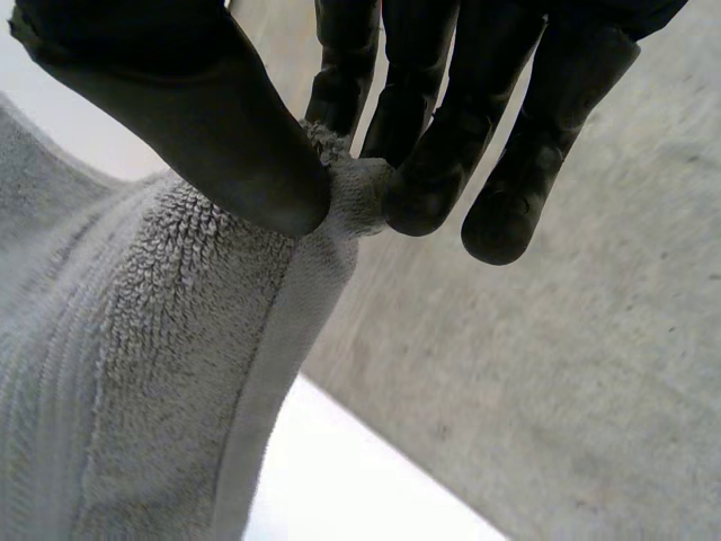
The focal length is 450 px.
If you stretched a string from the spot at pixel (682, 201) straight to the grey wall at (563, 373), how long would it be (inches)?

10.3 inches

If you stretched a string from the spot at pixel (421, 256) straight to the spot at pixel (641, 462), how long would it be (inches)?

15.7 inches

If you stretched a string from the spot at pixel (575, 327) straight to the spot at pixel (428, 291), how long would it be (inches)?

8.4 inches

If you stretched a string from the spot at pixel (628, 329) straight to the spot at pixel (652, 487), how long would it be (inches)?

7.7 inches

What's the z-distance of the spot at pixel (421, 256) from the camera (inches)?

27.8 inches

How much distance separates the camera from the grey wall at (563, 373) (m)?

0.601 metres

